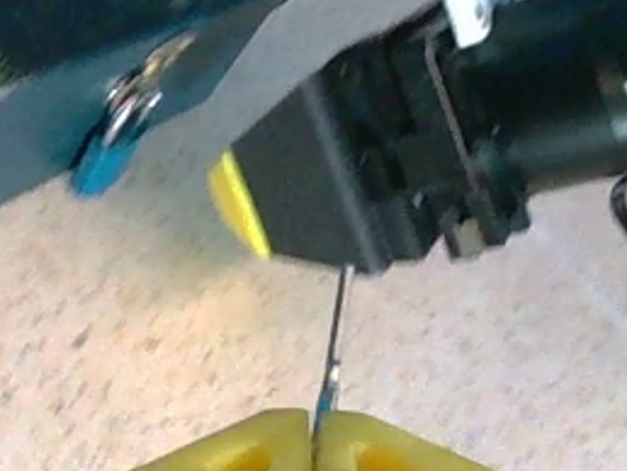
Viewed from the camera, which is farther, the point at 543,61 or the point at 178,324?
the point at 178,324

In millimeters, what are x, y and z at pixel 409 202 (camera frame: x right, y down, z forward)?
(26, -9, 262)

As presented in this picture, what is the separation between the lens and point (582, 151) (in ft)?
0.81

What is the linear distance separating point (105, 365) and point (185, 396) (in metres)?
0.03

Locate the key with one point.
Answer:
[334,355]

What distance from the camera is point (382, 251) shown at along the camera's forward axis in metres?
0.27

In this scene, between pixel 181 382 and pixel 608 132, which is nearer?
pixel 608 132

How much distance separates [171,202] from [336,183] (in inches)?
3.99

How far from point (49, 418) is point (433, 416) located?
0.482ft

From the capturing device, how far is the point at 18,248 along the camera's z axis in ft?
0.97

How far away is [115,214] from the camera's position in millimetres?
327

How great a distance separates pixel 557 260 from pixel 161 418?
0.803 feet

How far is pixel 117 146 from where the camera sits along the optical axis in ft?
1.02

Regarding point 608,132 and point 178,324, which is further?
point 178,324

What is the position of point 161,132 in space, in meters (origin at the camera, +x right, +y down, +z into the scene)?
(-0.059, -0.040, 0.364)

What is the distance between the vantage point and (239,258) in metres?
0.35

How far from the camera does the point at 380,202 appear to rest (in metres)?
0.26

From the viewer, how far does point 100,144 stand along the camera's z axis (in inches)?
11.91
